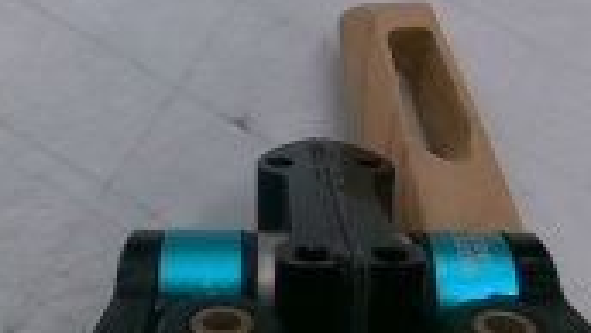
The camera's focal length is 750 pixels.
The surface at (39, 152) sits 11 cm from the camera.
The surface at (22, 290) and the surface at (173, 190) are 3 cm apart.
The depth of the surface at (448, 60) is 10 cm.
The estimated depth of the surface at (22, 290) from the camera is 10 cm.
Going straight from the surface at (355, 331) to the surface at (94, 135) covers 6 cm.
